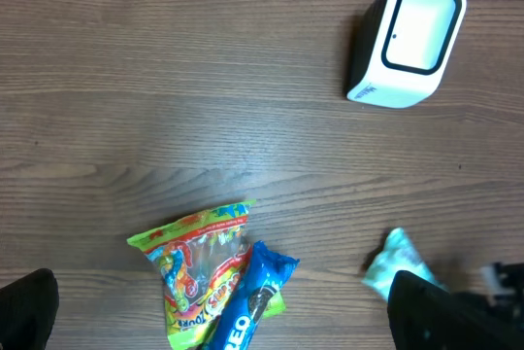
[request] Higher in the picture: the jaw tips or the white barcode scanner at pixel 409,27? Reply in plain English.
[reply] In the picture, the white barcode scanner at pixel 409,27 appears higher than the jaw tips.
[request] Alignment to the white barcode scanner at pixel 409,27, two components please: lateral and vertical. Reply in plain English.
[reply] 0.207 metres right and 0.068 metres up to line up with the white barcode scanner.
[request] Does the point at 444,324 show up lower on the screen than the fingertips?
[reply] Yes.
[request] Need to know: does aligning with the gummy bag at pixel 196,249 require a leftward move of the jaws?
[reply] yes
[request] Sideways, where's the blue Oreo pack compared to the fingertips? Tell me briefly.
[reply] Something like 0.058 metres right.
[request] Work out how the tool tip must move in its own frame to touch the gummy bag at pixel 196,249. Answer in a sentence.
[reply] Measured from the fingertips in the end effector's frame, the gummy bag at pixel 196,249 lies 0.023 metres left, 0.141 metres down and 0.191 metres forward.
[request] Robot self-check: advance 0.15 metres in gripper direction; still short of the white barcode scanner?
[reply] yes
